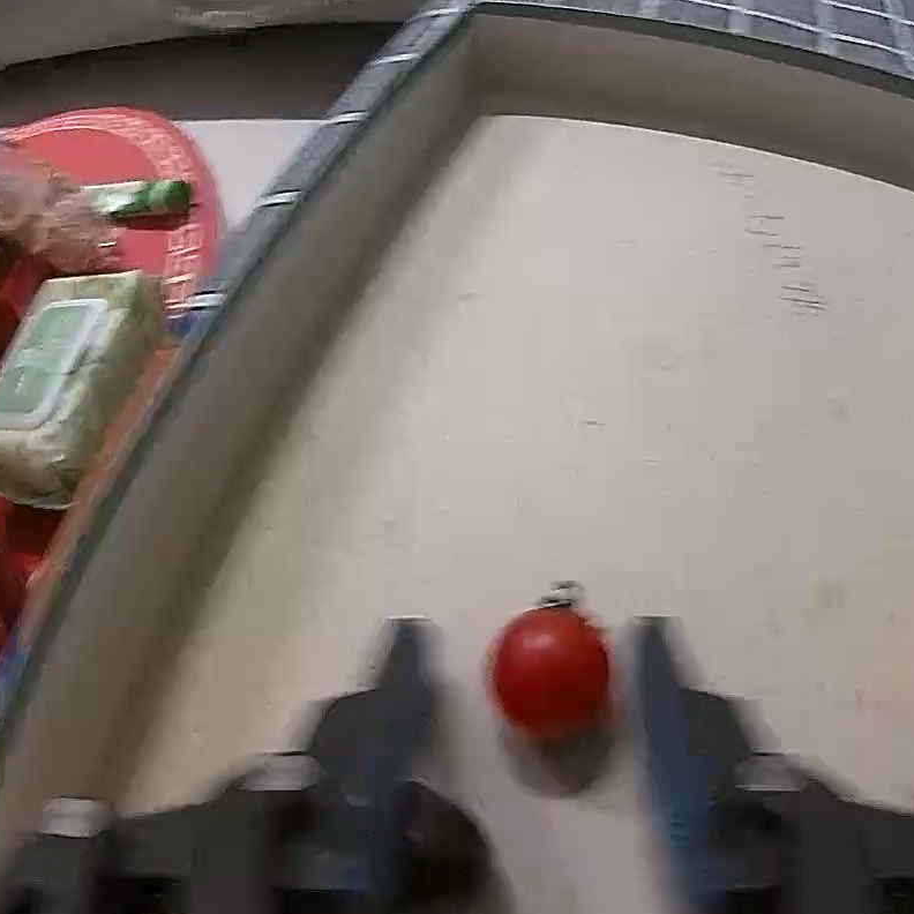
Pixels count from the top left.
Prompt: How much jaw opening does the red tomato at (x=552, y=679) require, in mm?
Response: I'd put it at 21 mm.

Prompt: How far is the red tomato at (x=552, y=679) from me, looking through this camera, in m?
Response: Depth: 0.111 m.

